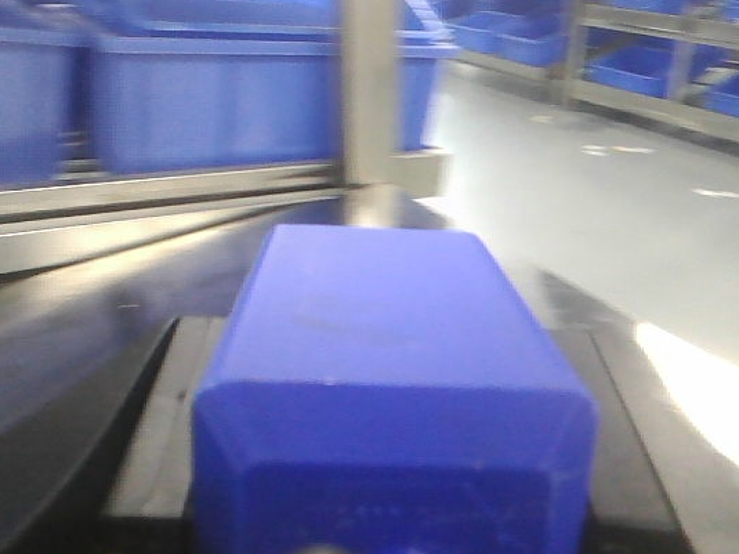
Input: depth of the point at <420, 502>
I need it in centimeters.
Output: 7.4 cm.
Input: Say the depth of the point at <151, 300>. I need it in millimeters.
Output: 626 mm.
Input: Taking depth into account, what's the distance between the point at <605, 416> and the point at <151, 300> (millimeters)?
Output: 582 mm.
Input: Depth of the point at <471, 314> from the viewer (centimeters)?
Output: 9.0 cm.
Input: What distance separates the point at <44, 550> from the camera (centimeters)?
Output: 6.7 cm.
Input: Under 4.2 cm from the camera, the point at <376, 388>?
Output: No.
